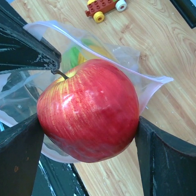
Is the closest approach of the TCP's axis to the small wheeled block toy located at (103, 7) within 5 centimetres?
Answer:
no
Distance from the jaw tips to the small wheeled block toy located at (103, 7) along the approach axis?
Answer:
approximately 378 millimetres
